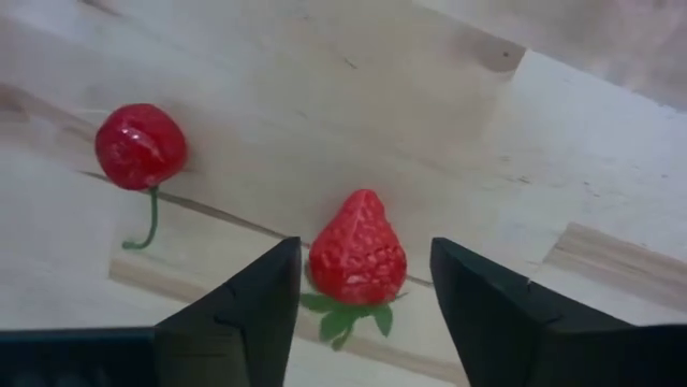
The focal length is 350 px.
A gripper sweeps horizontally across the image from the left edge to the right edge. Which does it pass first, the red cherry at (141, 145) or the small red strawberry at (357, 263)?
The red cherry

Rejecting the object shown higher in the frame, which of the red cherry at (141, 145) or the small red strawberry at (357, 263) would be chosen?
The small red strawberry

If the red cherry at (141, 145) drifted to the left in the image, would it gain clearance from the small red strawberry at (357, 263)?
Yes

